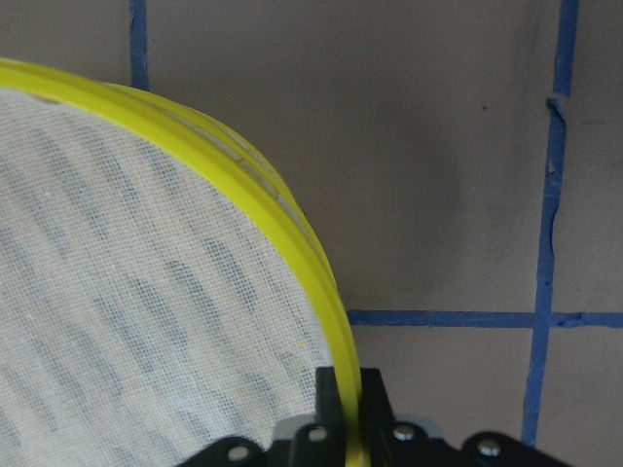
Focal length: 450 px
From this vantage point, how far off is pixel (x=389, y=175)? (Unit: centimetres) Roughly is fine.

27 centimeters

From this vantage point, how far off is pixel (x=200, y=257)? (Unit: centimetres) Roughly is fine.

16 centimeters

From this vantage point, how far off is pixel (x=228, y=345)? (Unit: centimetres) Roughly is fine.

17 centimeters

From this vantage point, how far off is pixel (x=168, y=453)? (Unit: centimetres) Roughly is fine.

18 centimeters

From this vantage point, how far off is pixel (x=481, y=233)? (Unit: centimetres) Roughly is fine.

27 centimeters

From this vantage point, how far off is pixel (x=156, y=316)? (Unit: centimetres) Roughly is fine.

17 centimeters

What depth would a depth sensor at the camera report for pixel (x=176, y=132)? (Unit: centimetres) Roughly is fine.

11 centimeters

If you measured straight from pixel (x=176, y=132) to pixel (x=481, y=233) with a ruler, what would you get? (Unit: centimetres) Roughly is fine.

21 centimeters

